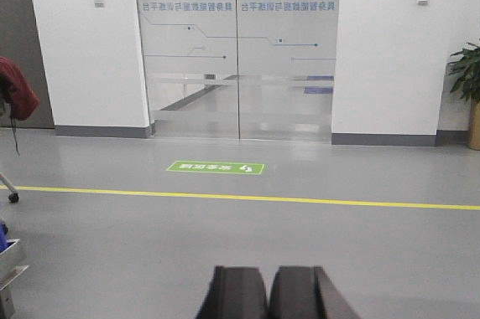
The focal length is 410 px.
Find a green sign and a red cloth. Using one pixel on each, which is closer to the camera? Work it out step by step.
Green sign: pixel (216, 167), depth ≈ 326.9 cm
Red cloth: pixel (18, 87), depth ≈ 218.6 cm
Comparison: 218.6 < 326.9
Closer: red cloth
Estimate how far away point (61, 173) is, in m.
3.142
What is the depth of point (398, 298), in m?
1.655
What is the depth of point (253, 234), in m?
2.185
